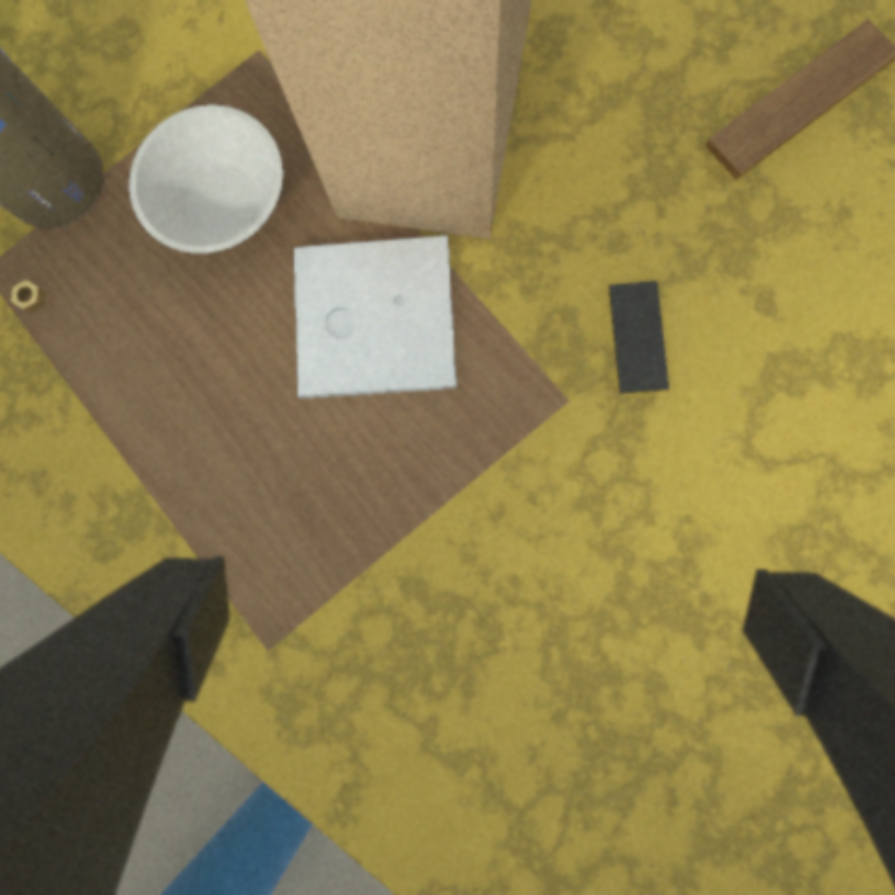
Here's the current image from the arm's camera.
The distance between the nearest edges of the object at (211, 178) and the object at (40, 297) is 8.5 cm.
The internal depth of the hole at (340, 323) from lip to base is 0.3 cm.
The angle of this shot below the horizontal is 82 degrees.
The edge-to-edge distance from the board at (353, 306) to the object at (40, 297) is 16.0 cm.
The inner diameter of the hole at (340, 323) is 2.0 cm.
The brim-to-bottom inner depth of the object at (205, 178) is 2.8 cm.
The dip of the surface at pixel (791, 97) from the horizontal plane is 0 degrees.
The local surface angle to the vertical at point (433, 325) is 90 degrees.
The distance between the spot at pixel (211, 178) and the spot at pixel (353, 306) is 12.3 cm.
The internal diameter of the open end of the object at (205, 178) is 8.2 cm.
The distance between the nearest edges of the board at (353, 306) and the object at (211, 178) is 2.4 cm.
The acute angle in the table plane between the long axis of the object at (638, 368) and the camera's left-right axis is 86 degrees.
